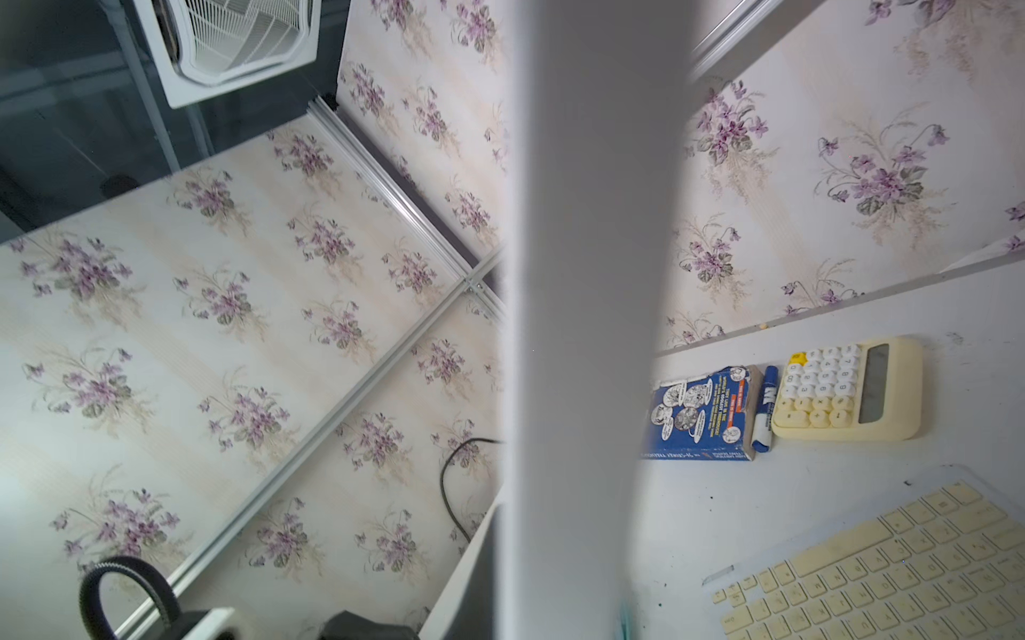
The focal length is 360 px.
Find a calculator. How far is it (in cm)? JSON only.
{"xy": [849, 390], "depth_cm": 38.9}
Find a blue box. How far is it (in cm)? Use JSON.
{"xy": [702, 409], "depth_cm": 51.7}
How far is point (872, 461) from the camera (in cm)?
35.2
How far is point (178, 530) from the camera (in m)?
0.592
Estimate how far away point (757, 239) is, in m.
0.585
